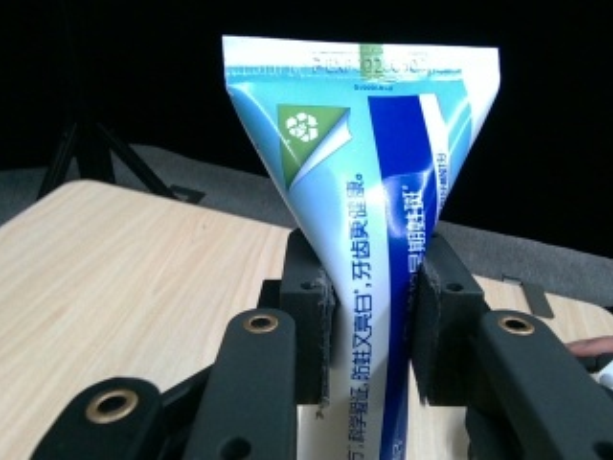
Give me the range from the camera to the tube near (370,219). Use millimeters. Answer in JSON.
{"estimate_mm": 84}
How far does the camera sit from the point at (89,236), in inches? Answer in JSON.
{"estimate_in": 15.8}
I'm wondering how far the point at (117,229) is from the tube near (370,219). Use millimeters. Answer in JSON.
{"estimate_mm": 386}
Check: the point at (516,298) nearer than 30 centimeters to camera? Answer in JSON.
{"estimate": false}
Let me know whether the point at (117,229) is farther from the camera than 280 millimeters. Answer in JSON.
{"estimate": true}
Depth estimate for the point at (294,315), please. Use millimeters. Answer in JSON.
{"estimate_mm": 78}
